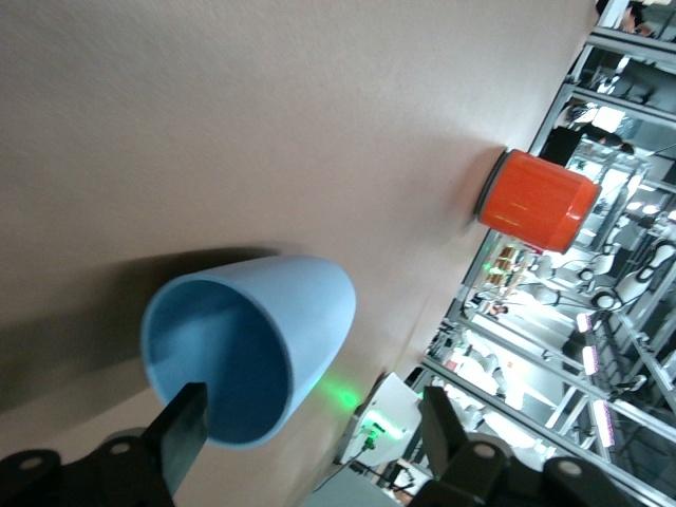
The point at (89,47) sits 11.3cm from the camera.
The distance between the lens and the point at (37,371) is 14.6cm.
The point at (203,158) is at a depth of 16.8cm.
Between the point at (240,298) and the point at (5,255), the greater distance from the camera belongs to the point at (240,298).
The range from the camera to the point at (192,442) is 13.9cm.
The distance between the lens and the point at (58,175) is 12.2cm.
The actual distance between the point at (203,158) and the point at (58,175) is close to 5.6cm.
